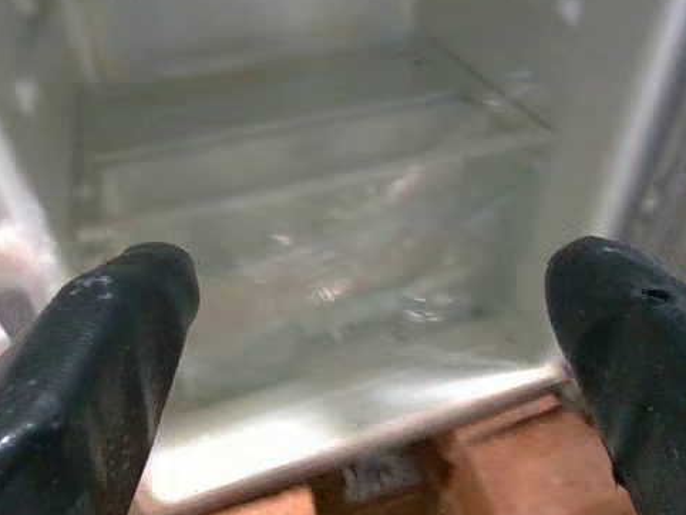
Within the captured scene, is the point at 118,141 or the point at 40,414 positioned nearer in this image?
the point at 40,414

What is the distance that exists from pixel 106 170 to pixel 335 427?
30.9 cm

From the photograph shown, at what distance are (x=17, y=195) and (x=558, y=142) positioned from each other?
0.389 metres

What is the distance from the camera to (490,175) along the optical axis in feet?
1.619

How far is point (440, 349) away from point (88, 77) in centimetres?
44.3

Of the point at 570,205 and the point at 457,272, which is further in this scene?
the point at 457,272

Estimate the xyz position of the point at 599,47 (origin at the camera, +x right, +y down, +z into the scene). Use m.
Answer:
(0.179, -0.147, 0.400)

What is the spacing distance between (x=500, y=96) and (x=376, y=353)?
0.276m

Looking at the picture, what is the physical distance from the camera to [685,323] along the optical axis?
68mm

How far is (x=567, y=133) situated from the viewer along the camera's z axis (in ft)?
1.491

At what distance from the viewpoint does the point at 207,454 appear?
0.522m

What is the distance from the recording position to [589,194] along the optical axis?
452 millimetres

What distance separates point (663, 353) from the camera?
0.069 m

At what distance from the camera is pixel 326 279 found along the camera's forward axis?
504 mm

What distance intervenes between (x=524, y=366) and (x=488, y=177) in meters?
0.213

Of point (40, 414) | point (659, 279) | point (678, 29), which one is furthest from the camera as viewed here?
point (678, 29)

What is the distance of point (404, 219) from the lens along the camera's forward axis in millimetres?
495

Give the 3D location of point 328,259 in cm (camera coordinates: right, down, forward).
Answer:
(-1.2, 0.1, 49.0)

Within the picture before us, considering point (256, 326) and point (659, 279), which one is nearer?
point (659, 279)

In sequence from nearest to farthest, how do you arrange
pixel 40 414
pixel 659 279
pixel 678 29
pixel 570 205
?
pixel 40 414 → pixel 659 279 → pixel 678 29 → pixel 570 205

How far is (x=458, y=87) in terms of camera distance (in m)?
0.570

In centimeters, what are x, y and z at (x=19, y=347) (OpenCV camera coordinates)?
(-3.6, 1.0, 6.4)

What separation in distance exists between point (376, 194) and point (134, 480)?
40.1cm
